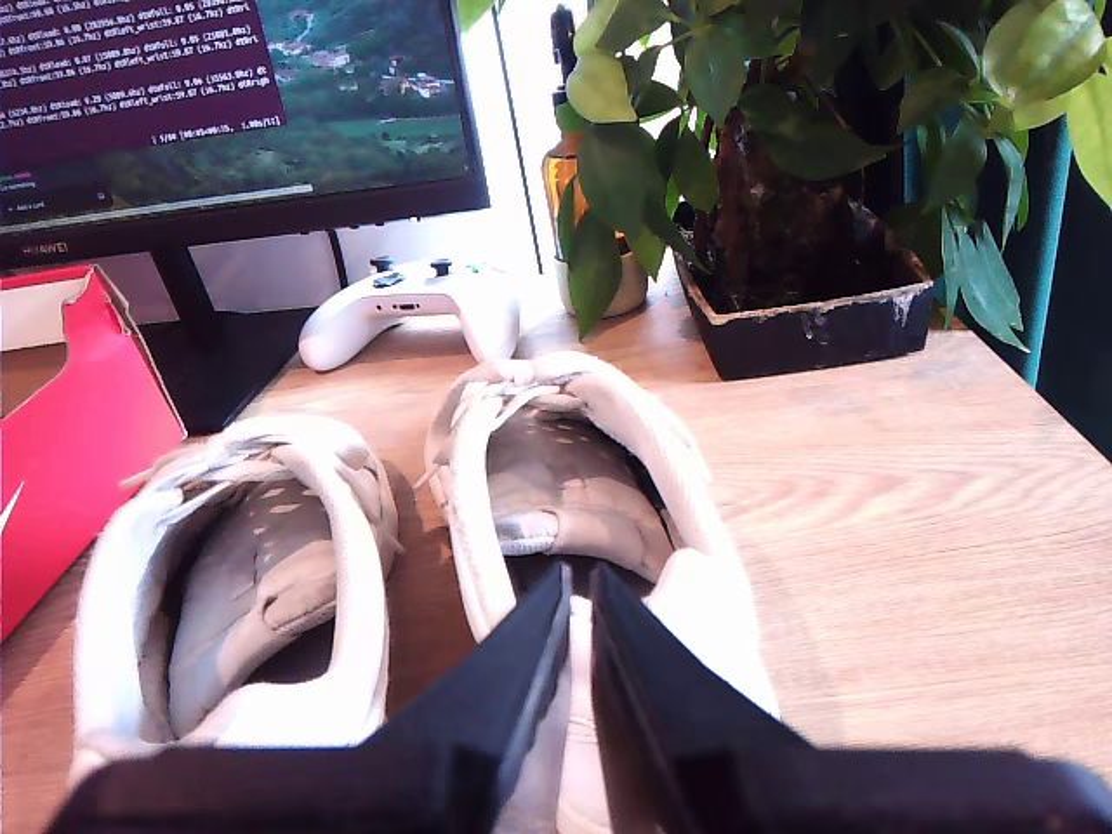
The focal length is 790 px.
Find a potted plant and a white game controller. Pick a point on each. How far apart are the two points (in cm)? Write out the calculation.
Potted plant: pixel (800, 261), depth ≈ 49.7 cm
White game controller: pixel (409, 304), depth ≈ 53.2 cm
Offset across the image ≈ 25.3 cm
Depth offset = 53.2 − 49.7 = 3.5 cm
Distance = √(offset across the image² + depth offset²) = √(25.3² + 3.5²) = 25.5 cm
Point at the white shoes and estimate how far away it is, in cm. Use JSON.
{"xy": [245, 575], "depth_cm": 27.7}
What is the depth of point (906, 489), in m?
0.35
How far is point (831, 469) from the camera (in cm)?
36.6
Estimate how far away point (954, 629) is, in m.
0.28
